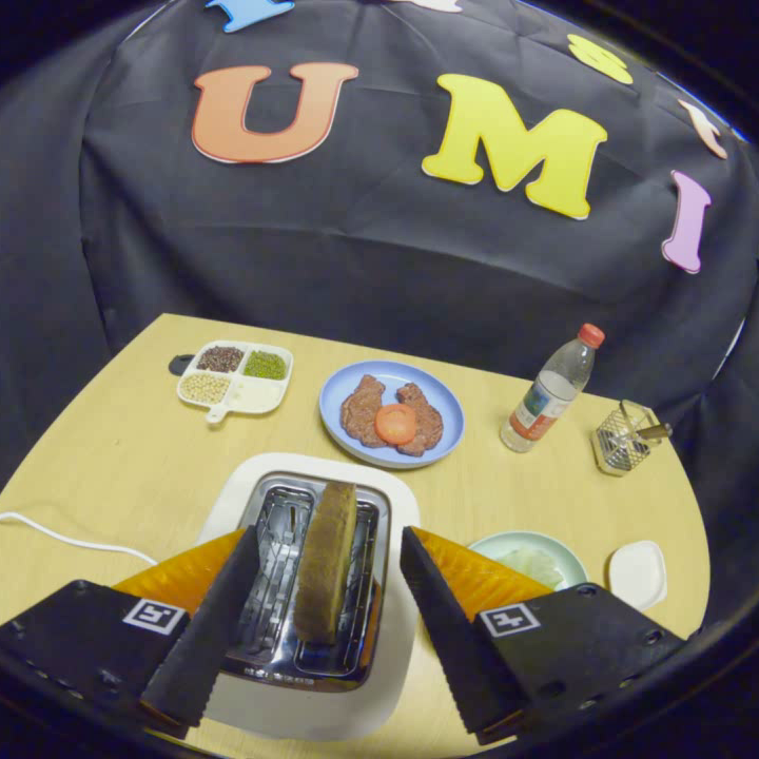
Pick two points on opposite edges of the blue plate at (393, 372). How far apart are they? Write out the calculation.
True size ≈ 20.0 cm
Edge pixels: (322, 391), (460, 437)
Size in the image = √((460 - 322)² + (437 - 391)²) = 145 px
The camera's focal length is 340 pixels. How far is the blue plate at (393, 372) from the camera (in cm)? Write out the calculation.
Depth = focal length · true size / size in the image = 340 · 20.0 / 145 = 46.9 cm
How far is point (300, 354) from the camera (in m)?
0.55
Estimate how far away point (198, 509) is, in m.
0.31
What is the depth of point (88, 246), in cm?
51.5
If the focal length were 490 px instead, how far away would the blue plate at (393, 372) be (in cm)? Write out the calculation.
Depth = focal length · true size / size in the image = 490 · 20.0 / 145 = 67.6 cm
